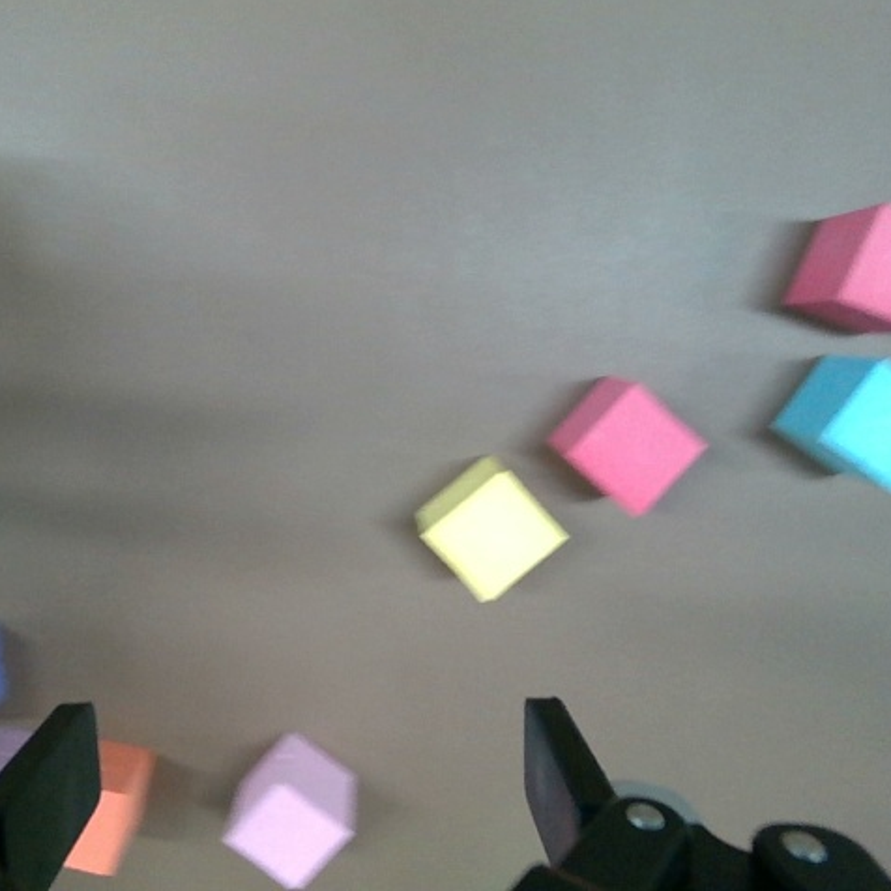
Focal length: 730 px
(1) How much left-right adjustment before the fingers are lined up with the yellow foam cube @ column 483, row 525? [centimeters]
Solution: Right by 8.9 cm.
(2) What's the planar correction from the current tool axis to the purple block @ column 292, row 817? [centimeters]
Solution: Left by 3.2 cm, then down by 22.2 cm.
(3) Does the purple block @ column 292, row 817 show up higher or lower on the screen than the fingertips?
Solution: Lower.
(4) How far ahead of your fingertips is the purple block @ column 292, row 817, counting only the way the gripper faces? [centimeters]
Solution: 29.0 cm.
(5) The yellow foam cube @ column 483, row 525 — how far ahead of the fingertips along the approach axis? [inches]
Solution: 11.1 in.
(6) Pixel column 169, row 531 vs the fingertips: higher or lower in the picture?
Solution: Higher.
